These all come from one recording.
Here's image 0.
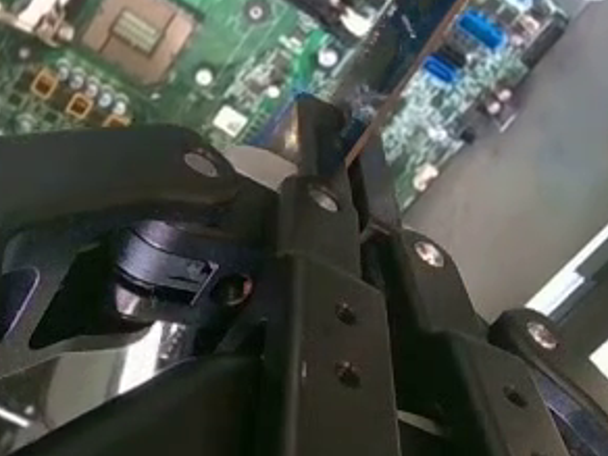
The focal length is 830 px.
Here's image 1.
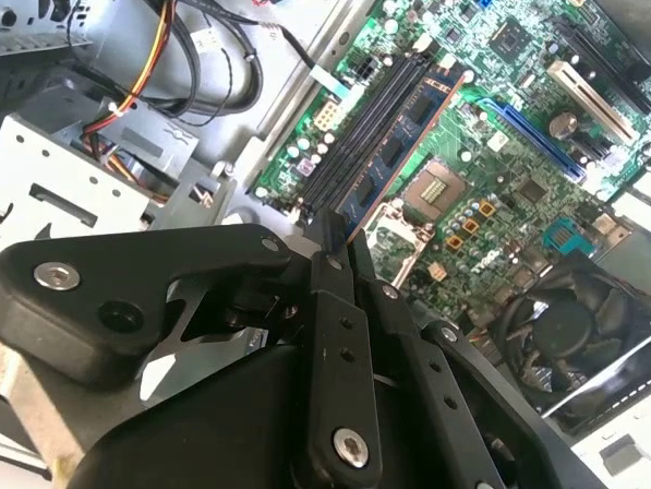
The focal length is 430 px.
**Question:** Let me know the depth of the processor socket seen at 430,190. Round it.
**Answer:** 0.34 metres

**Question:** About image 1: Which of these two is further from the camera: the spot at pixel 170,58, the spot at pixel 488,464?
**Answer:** the spot at pixel 170,58

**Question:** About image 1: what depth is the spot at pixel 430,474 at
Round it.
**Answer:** 0.07 metres

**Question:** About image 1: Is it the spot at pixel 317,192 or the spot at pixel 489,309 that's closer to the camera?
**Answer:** the spot at pixel 317,192

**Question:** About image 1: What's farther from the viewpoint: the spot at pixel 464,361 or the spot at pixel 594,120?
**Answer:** the spot at pixel 594,120

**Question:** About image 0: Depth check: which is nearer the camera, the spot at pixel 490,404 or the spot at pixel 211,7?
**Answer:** the spot at pixel 490,404

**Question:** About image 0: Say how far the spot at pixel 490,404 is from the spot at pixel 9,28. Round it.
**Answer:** 0.33 metres

